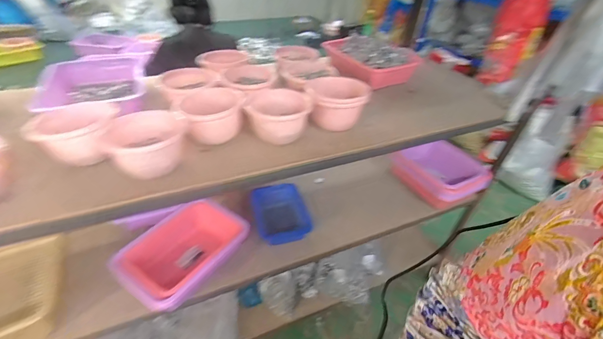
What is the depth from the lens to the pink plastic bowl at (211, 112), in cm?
69.8
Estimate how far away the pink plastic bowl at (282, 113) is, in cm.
70.7
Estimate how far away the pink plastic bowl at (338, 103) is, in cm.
77.4
